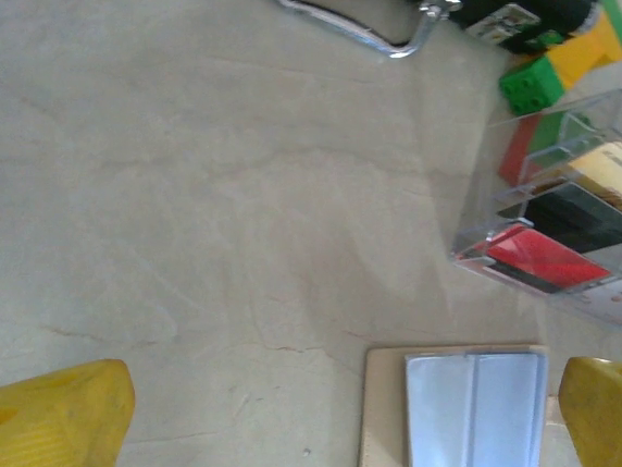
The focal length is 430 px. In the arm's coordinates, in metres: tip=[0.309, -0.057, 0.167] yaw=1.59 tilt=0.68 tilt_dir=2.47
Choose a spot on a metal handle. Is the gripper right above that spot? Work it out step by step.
Metal handle: at (348, 19)
Where the gripper would land: (214, 302)
Error right in the image ≈ 0.072 m
Error up in the image ≈ 0.164 m
Image right, in the arm's axes = (cos(yaw), sin(yaw)) = (cos(1.59), sin(1.59)) = (-0.019, 1.000)
Image up, in the arm's axes = (-sin(yaw), cos(yaw)) = (-1.000, -0.019)
Move = error right · image right + error up · image up = 0.072 · (-0.019, 1.000) + 0.164 · (-1.000, -0.019) = (-0.165, 0.069) m
Target = tip + move = (0.309, -0.057) + (-0.165, 0.069) = (0.144, 0.012) m
Distance to move = √((-0.165)² + 0.069²) = 0.179 m
Lined up (within 0.02 m)? 0.179 ≥ 0.02, so no
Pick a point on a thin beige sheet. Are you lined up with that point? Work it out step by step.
Thin beige sheet: at (383, 416)
Where the gripper would land: (214, 302)
Error right in the image ≈ 0.105 m
Error up in the image ≈ -0.078 m
Image right, in the arm's axes = (cos(yaw), sin(yaw)) = (cos(1.59), sin(1.59)) = (-0.019, 1.000)
Image up, in the arm's axes = (-sin(yaw), cos(yaw)) = (-1.000, -0.019)
Move = error right · image right + error up · image up = 0.105 · (-0.019, 1.000) + (-0.078) · (-1.000, -0.019) = (0.076, 0.106) m
Target = tip + move = (0.309, -0.057) + (0.076, 0.106) = (0.385, 0.049) m
Distance to move = √(0.076² + 0.106²) = 0.130 m
Lined up (within 0.02 m)? 0.130 ≥ 0.02, so no
